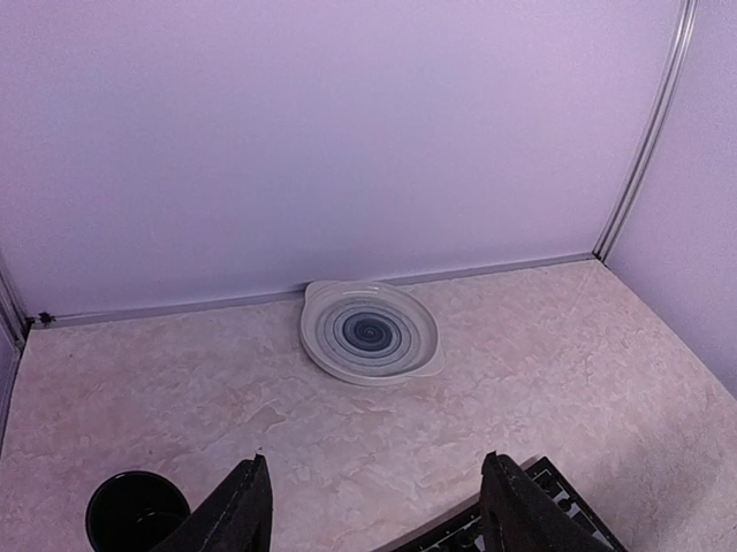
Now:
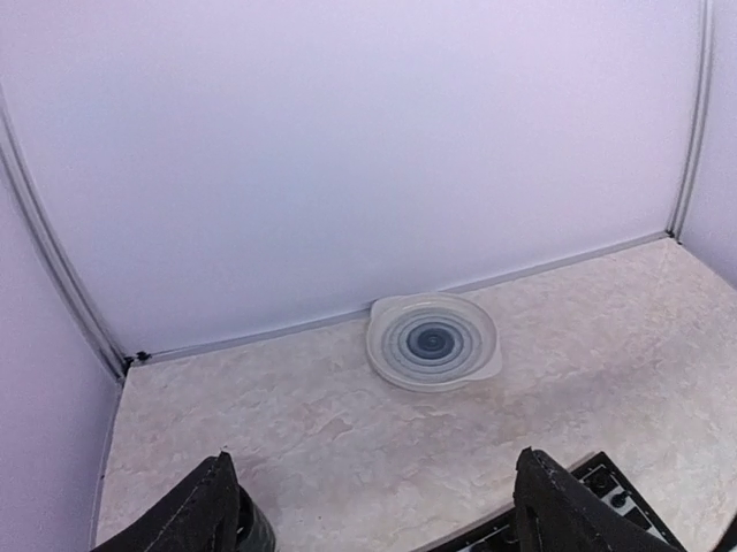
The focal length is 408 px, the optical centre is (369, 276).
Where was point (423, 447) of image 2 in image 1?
[363, 444]
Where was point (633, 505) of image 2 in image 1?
[578, 510]
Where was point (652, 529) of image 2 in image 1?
[597, 533]
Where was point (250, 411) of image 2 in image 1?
[169, 392]
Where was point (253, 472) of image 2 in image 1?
[175, 463]
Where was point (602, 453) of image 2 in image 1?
[545, 458]
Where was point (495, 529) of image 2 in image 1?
[448, 533]
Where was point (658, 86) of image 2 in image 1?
[615, 117]
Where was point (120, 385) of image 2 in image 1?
[18, 350]
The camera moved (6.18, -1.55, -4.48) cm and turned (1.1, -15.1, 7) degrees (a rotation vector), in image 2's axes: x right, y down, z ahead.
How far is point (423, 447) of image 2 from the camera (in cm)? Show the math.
Same point in image 1: (363, 444)
Lens distortion: too large to triangulate
Estimated depth ≈ 44.4 cm
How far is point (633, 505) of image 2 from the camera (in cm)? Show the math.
Same point in image 1: (578, 510)
Lens distortion: too large to triangulate
Estimated depth ≈ 31.6 cm
